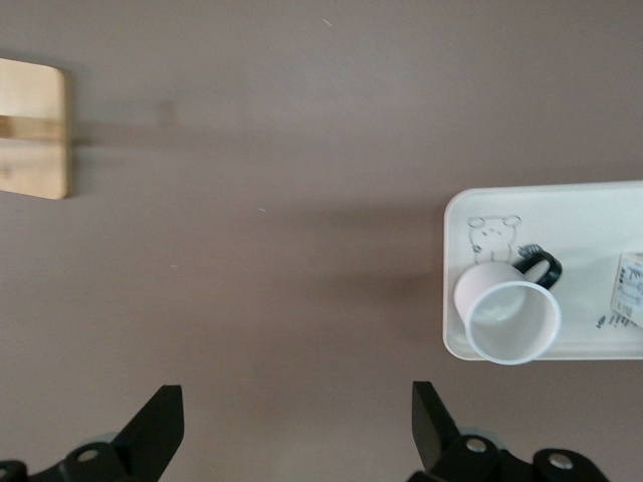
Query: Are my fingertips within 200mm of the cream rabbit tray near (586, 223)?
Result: no
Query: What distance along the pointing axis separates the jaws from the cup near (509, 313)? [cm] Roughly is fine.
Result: Approximately 31cm.
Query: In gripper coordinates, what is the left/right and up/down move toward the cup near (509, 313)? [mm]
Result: Go 239mm right and 50mm down.
